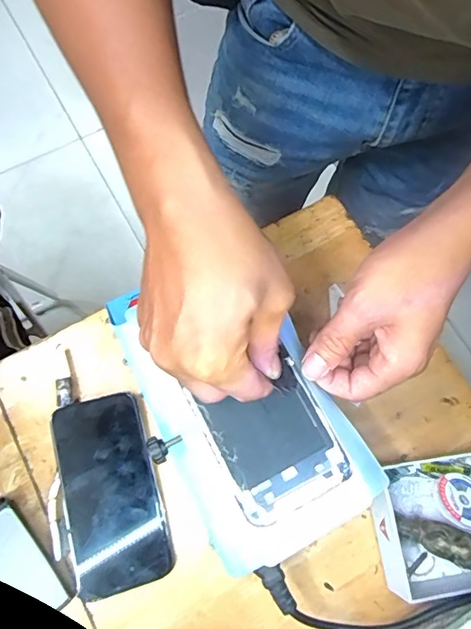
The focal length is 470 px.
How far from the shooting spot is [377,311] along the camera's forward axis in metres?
0.285

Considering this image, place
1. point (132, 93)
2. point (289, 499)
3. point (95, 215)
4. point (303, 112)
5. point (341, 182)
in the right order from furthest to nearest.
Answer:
point (95, 215)
point (341, 182)
point (303, 112)
point (289, 499)
point (132, 93)

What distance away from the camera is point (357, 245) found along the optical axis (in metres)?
0.506

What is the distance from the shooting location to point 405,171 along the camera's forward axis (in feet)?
1.842

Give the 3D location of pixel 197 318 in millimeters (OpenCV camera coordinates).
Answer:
(-19, 2, 232)

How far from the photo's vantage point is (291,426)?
309mm

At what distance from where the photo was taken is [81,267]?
1.218 metres

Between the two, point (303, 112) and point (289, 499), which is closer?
point (289, 499)

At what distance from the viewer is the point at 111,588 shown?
38.0 centimetres

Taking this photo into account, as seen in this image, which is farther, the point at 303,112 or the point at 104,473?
the point at 303,112

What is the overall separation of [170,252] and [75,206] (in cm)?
114.2

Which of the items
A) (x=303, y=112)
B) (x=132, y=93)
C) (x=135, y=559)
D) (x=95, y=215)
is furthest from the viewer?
(x=95, y=215)

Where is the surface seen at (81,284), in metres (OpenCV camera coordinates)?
(-0.391, -0.075, 1.199)

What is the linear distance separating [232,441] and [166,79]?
0.214 meters

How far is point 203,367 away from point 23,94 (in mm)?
1431

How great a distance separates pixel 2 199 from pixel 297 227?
104.1 cm

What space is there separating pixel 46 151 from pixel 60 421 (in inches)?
43.99

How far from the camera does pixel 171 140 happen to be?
233 mm

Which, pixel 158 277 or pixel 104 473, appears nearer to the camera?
pixel 158 277

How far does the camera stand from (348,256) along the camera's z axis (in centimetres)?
50.3

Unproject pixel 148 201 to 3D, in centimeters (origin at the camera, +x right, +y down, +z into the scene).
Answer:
(-4.5, -5.8, 24.1)

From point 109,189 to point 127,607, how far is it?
43.21 inches

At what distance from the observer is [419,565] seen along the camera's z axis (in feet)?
1.335
